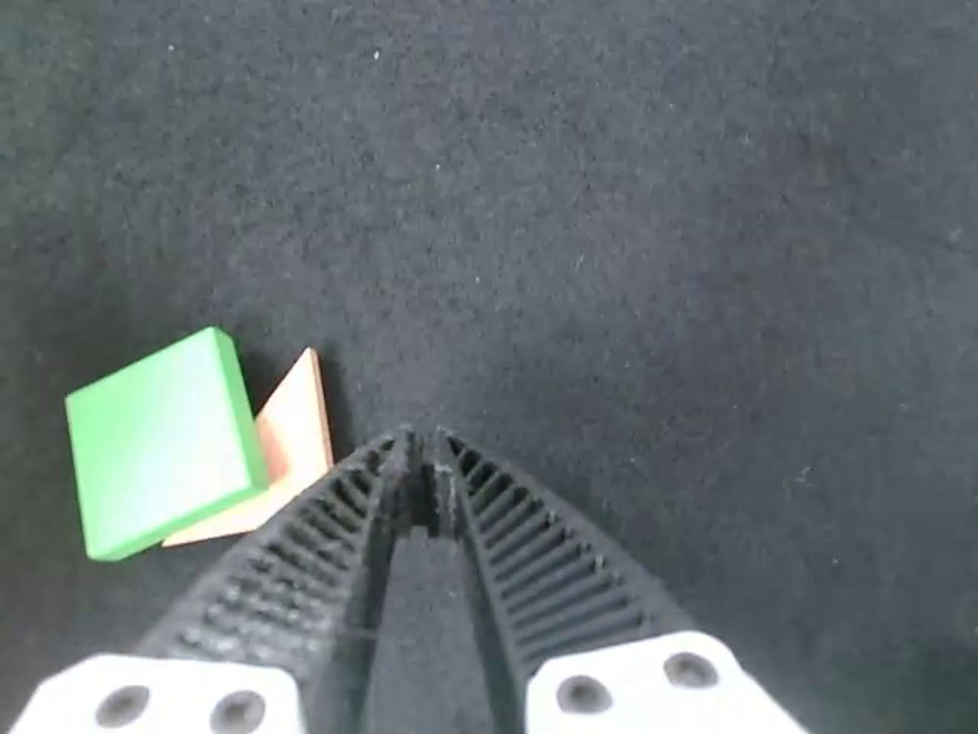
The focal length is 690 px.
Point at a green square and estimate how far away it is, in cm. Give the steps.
Location: (164, 436)
Edge pixels: (78, 485), (249, 402)
Size in pixels = sqrt((249 - 78)**2 + (485 - 402)**2) = 190 px
Physical size ~ 3.6 cm
Depth = focal length * physical size / size in pixels = 690 * 3.6 / 190 = 13.1 cm
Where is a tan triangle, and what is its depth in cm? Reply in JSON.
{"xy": [294, 427], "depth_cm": 14.0}
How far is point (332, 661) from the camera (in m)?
0.08
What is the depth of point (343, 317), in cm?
15.1
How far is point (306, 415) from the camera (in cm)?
14.0
